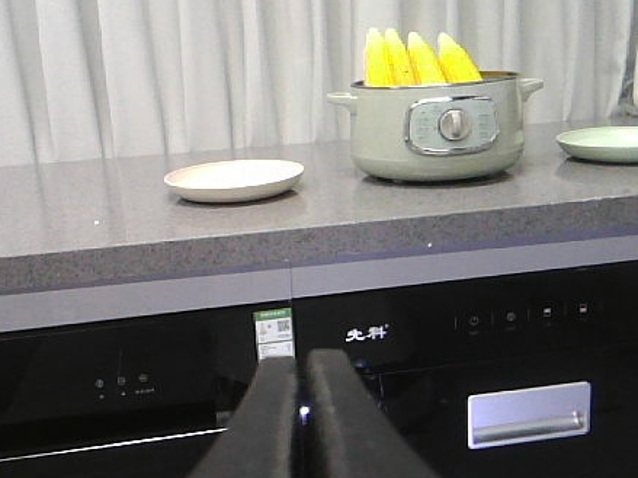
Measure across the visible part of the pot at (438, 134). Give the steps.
Physical size ≈ 12.1 cm
Opposite edges: (434, 84), (442, 178)
Size in the image = √((442 − 434)² + (178 − 84)²) = 94 px
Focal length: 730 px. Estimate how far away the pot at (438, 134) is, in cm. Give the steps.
Depth = focal length × physical size / size in the image = 730 × 12.1 / 94 = 94.0 cm
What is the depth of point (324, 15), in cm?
136.7
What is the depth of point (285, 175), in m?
1.033
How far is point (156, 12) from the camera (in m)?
1.358
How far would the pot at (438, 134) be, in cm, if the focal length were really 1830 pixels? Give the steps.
Depth = focal length × physical size / size in the image = 1830 × 12.1 / 94 = 235.6 cm
